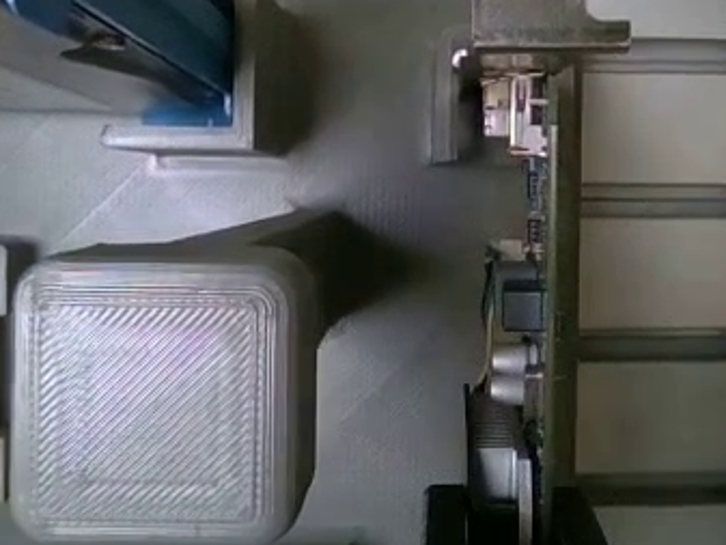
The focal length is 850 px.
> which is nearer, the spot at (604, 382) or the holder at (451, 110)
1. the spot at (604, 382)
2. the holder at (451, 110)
2. the holder at (451, 110)
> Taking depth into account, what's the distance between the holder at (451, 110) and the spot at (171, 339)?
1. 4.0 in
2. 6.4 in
1. 4.0 in
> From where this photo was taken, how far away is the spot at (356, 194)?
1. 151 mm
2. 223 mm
2. 223 mm
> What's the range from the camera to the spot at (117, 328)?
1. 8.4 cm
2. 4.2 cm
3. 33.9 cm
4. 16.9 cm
1. 8.4 cm
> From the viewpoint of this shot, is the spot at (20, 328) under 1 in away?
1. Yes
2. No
2. No
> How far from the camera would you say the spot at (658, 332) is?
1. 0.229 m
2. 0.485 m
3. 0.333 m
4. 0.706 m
1. 0.229 m
